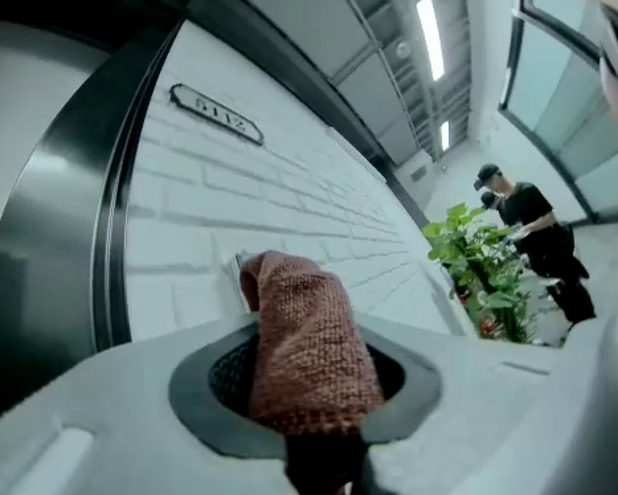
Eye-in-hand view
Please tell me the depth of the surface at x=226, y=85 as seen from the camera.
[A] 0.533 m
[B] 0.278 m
A
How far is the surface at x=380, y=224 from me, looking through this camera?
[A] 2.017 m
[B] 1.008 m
B
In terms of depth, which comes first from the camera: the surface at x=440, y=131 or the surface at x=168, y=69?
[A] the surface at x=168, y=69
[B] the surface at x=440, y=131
A
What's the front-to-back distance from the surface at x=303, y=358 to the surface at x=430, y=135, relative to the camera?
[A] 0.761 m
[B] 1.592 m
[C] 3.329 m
C
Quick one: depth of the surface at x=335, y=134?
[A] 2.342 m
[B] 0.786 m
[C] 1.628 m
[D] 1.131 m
C
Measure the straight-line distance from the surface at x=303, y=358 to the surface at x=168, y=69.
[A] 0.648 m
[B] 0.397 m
A
